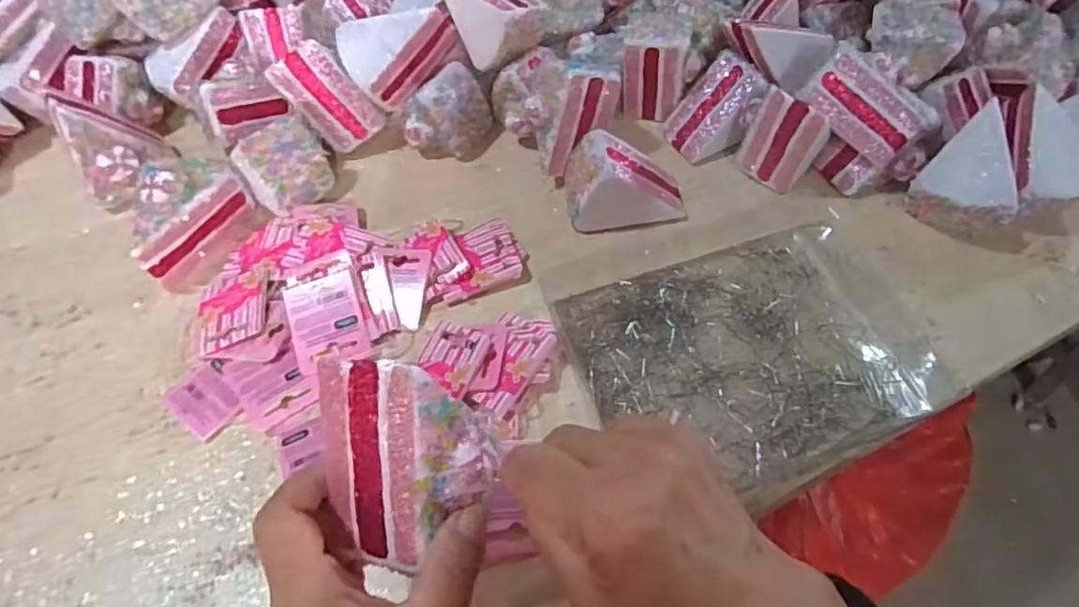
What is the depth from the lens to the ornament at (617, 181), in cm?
48.5
